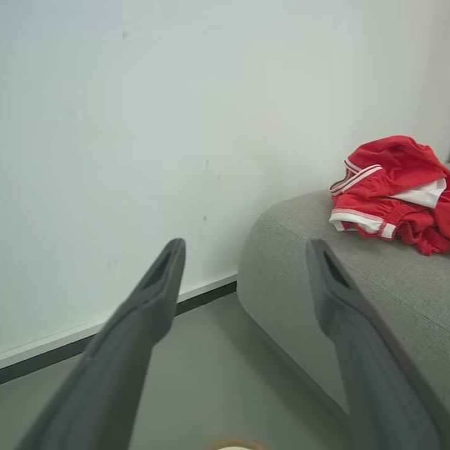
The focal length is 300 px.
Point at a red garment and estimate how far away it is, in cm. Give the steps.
Pixel: (394, 164)
Endpoints: (400, 235), (426, 146)
Span in pixels = √((426 − 400)² + (235 − 146)²) = 93 px
Physical span ≈ 14.1 cm
Depth = focal length × physical span / span in pixels = 300 × 14.1 / 93 = 45.5 cm
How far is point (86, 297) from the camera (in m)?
0.581
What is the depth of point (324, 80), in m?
0.701
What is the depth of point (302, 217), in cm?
54.6
